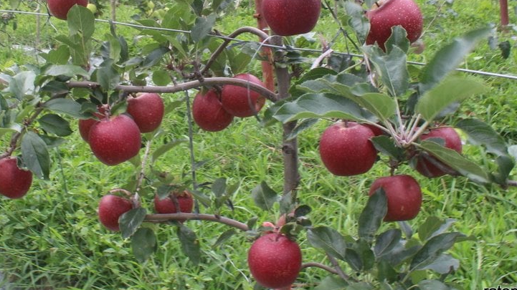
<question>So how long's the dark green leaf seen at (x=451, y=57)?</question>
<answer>approx. 0.098 metres</answer>
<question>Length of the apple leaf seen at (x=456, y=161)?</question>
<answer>approx. 0.084 metres</answer>
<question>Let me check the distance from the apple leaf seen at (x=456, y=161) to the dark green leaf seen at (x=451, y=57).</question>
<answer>approx. 0.119 metres</answer>
